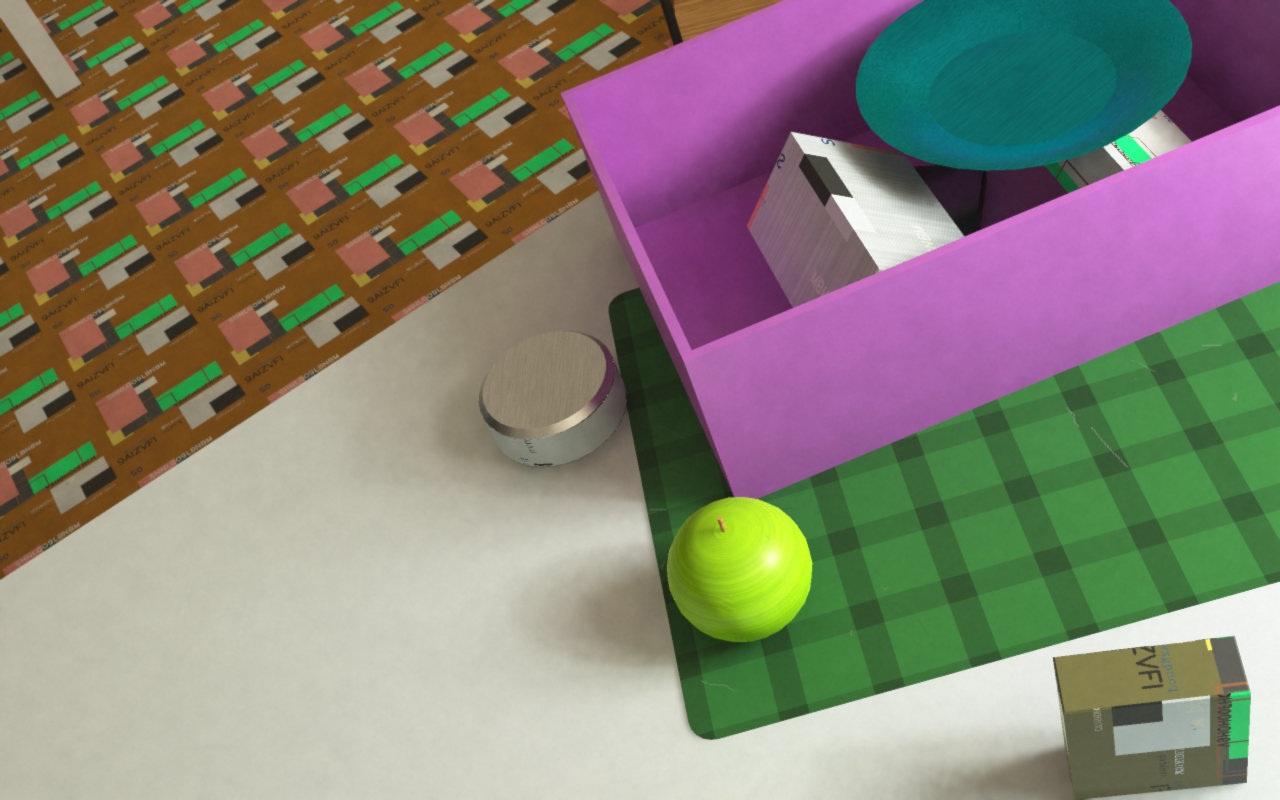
**How distant is the can seen at x=553, y=398 from the box seen at x=1155, y=717? Answer in cm.**
approx 39.1 cm

**Estimate how far from the lens pixel x=701, y=29 is. Answer in cm.**
Maybe 230.4 cm.

**ok so pixel x=309, y=101 and pixel x=1164, y=127, which one is further away from the camera in this shot**
Pixel x=309, y=101 is the farther one.

